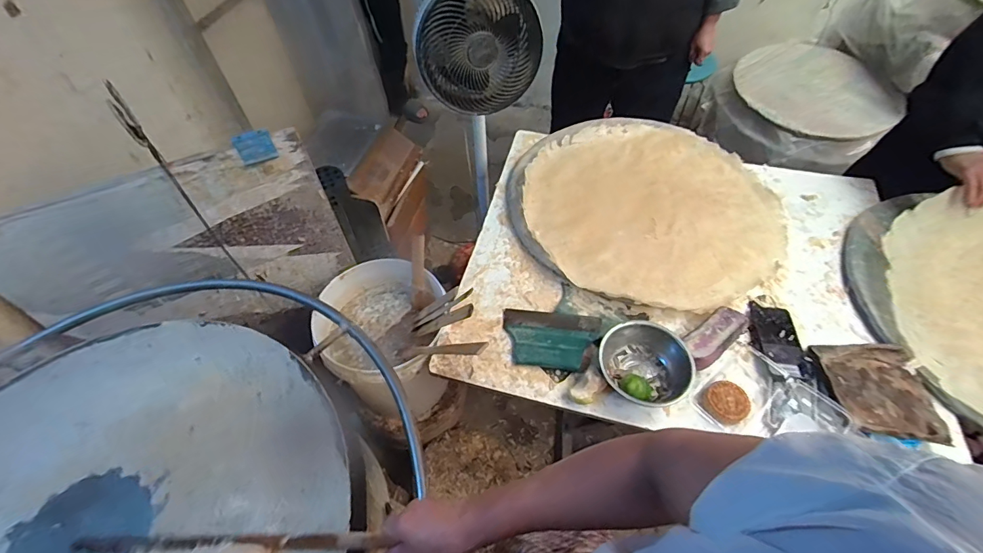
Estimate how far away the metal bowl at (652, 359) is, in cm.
81.5
